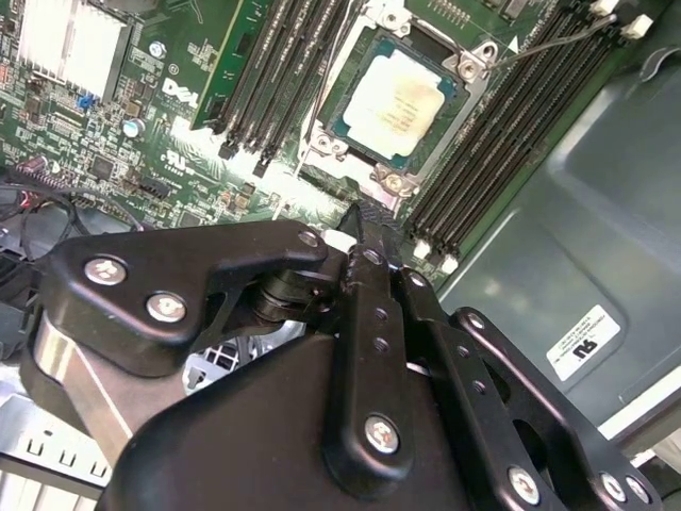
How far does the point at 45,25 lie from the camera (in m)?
0.205

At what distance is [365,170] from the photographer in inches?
9.37

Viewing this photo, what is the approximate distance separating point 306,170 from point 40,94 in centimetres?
15.1

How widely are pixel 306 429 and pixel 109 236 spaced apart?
0.160 ft

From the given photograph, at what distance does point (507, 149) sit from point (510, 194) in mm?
28

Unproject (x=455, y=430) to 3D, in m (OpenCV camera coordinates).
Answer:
(0.021, 0.032, 0.076)

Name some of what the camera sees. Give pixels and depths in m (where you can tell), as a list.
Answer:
- thin wire lever (553,43)
- cpu (396,98): 0.218 m

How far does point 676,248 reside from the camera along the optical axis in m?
0.146

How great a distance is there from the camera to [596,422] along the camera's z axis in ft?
0.460

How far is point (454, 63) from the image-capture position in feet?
0.704

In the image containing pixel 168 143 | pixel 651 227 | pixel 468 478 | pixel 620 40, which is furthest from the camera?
pixel 168 143

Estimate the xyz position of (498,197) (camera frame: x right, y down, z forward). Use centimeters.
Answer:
(9.5, -3.3, 24.9)

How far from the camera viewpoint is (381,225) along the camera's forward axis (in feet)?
0.505

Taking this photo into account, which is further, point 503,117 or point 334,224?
point 334,224

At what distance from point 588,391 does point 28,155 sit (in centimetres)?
30.8

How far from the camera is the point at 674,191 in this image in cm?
15.8

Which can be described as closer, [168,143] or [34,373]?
[34,373]

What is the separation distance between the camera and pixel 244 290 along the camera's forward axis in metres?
0.109
